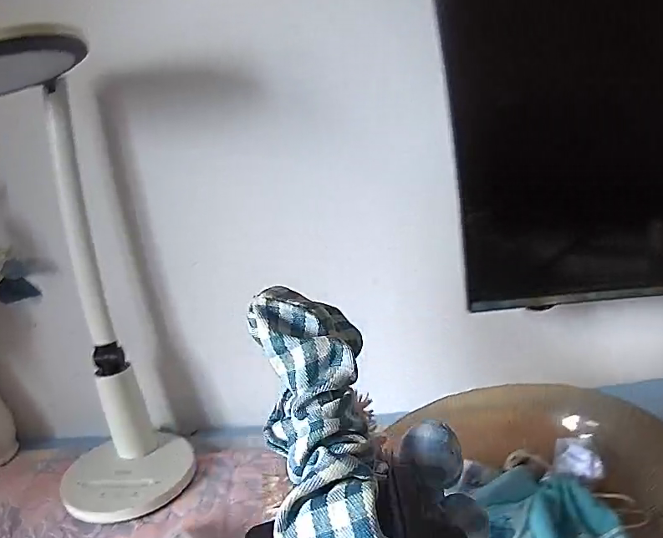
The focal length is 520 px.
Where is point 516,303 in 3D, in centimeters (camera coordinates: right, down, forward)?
(15.3, 2.6, 40.9)

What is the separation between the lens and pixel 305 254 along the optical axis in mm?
522

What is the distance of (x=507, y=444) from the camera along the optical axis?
0.417 m

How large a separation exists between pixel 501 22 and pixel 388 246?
248 mm

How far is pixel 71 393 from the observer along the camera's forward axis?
59.8 centimetres

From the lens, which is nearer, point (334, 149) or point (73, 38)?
point (73, 38)

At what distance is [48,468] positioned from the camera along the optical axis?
52.9 cm

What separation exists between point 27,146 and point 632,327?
2.346 feet

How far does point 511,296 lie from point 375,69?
242 millimetres

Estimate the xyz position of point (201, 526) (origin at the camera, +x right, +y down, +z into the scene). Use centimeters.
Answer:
(-12.1, 23.1, 41.6)

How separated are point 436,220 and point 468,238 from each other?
104 mm

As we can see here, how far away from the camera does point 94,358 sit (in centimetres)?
50.3

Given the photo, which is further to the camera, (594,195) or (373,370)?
(373,370)

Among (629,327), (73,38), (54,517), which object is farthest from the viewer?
(629,327)

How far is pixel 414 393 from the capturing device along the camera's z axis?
0.558 metres

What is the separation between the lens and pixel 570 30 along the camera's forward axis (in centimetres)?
34.0

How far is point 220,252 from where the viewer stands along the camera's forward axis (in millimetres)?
528

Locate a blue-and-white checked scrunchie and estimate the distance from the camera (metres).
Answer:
(326, 426), 0.103 metres
